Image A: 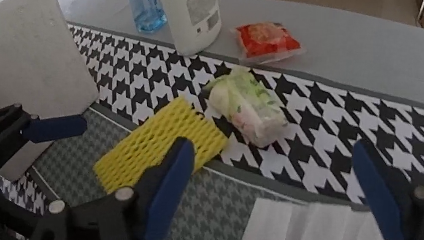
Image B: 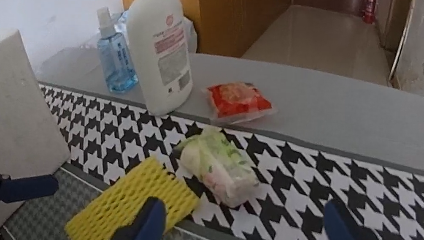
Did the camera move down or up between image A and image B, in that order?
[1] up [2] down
1
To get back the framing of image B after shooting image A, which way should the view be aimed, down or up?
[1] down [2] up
2
